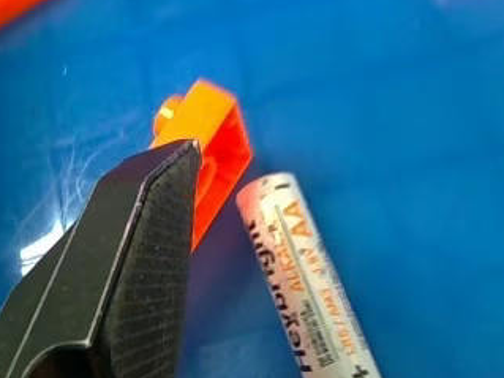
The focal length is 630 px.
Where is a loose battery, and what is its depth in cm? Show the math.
Pixel: (308, 294)
Edges: (276, 306), (341, 281)
Size in the image = √((341 - 276)² + (306 - 281)²) = 70 px
Actual size ≈ 1.4 cm
Distance from the camera = focal length × actual size / size in the image = 630 × 1.4 / 70 = 12.6 cm
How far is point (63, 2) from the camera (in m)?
0.170
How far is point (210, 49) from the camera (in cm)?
16.1
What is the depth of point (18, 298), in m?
0.066
